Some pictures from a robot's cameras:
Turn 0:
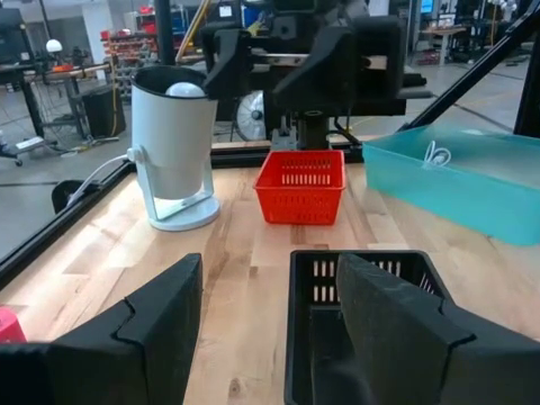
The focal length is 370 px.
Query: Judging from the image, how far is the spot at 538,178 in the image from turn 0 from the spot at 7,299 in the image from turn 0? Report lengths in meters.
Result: 0.689 meters
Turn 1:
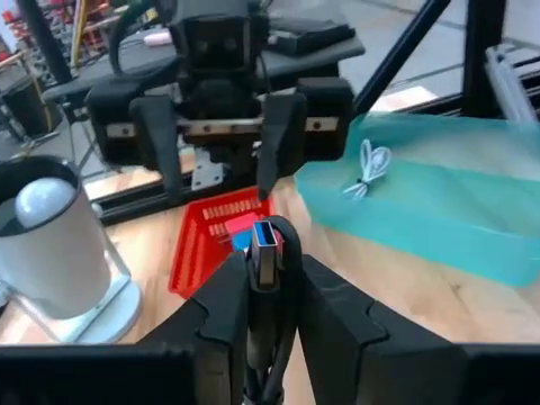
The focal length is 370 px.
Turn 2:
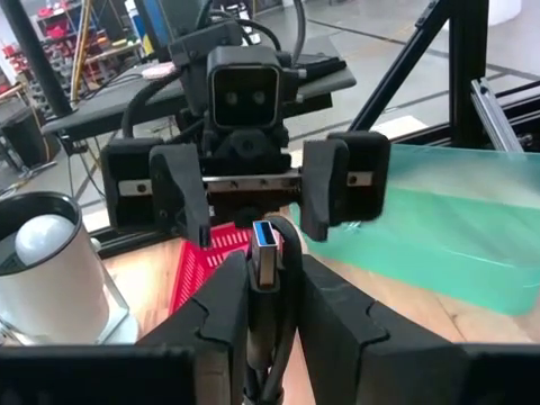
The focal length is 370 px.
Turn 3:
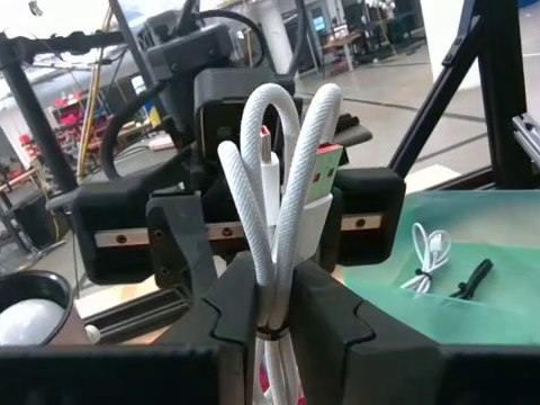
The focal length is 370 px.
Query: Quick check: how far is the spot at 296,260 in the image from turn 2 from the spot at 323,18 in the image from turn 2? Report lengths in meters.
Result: 5.155 meters
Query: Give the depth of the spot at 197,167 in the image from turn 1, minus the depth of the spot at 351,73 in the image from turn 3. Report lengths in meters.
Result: -4.175 meters
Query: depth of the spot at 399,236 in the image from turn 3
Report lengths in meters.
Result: 0.466 meters
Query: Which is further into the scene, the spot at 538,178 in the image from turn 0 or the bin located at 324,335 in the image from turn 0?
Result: the spot at 538,178 in the image from turn 0
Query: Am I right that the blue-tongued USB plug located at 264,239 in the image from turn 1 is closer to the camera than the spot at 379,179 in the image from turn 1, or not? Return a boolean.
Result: true
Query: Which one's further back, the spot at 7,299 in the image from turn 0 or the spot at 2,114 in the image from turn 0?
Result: the spot at 2,114 in the image from turn 0
